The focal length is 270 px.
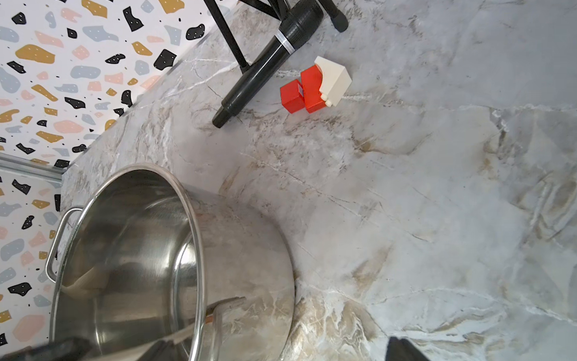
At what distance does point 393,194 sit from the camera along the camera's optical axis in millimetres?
307

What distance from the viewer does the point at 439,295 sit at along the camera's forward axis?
26.1 cm

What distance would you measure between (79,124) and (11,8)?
280 millimetres

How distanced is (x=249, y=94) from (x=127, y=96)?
0.428 meters

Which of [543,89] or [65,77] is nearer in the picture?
[543,89]

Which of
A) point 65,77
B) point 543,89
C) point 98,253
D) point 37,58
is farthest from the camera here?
point 65,77

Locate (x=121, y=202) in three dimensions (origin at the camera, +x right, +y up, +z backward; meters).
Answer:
(-0.219, -0.028, -0.341)

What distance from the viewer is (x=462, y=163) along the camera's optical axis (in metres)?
0.280

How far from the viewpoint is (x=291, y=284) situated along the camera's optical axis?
12.70 inches

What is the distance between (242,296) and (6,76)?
28.14 inches

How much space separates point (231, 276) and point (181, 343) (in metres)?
0.061

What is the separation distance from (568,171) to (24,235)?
1.083 m

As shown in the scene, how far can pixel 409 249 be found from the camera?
0.933 feet

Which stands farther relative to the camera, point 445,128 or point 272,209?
point 272,209

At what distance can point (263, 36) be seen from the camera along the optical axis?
0.484 m

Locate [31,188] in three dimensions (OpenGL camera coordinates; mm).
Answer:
(-753, -25, -758)

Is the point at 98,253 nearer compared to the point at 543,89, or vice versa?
the point at 543,89

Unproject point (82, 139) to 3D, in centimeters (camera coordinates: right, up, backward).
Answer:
(-58.7, 10.7, -75.1)

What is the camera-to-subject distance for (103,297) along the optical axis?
1.123ft

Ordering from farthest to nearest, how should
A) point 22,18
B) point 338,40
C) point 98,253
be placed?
point 22,18
point 338,40
point 98,253

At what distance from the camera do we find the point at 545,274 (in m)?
0.228

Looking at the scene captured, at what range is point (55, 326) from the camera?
295mm
